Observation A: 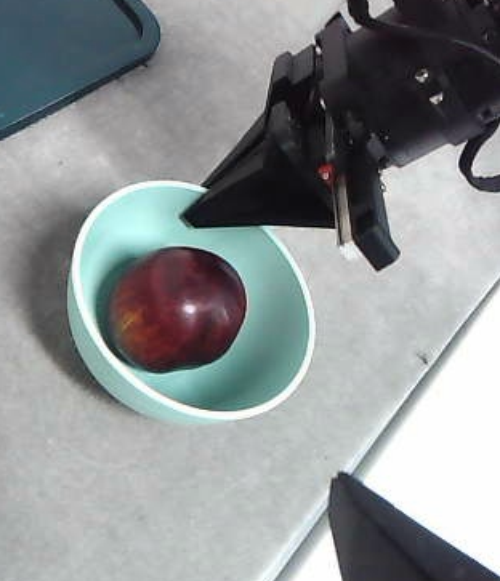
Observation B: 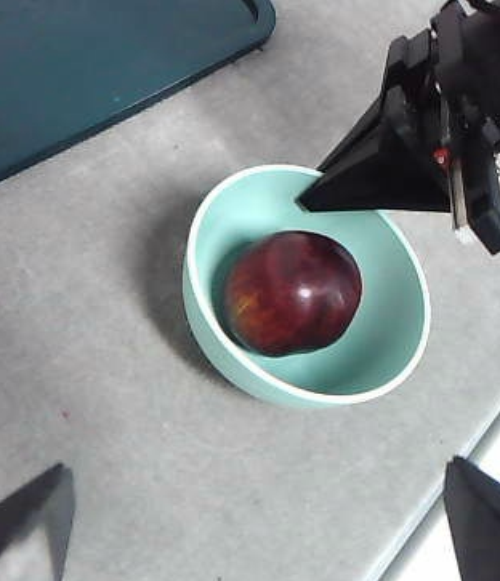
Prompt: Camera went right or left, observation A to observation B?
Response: left

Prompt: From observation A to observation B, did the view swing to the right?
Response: no

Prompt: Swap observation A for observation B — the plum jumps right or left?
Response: right

